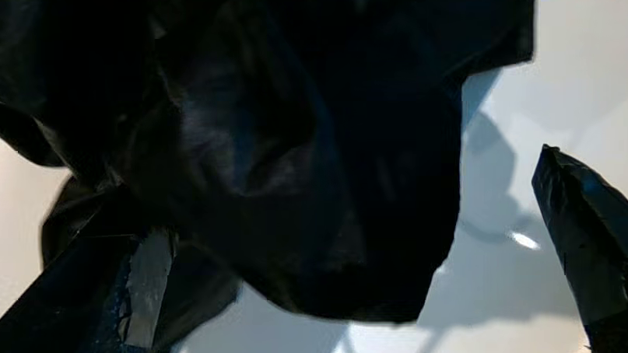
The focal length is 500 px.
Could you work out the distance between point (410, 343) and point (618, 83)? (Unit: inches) 8.0 inches
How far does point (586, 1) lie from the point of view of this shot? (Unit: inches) 10.8 inches
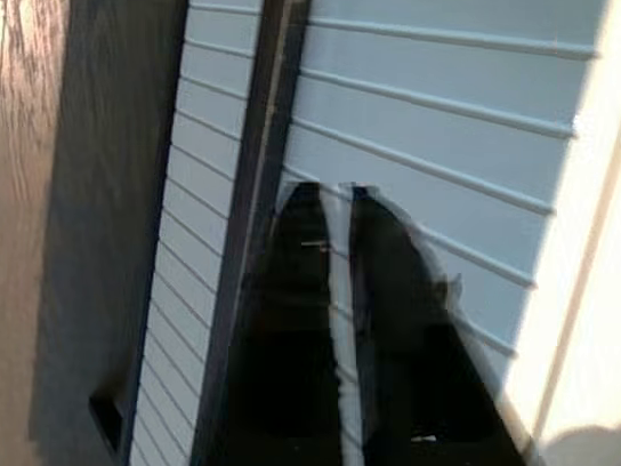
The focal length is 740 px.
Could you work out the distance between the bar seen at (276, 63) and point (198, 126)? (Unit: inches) 4.6 inches
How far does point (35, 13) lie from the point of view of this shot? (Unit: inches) 20.3 inches
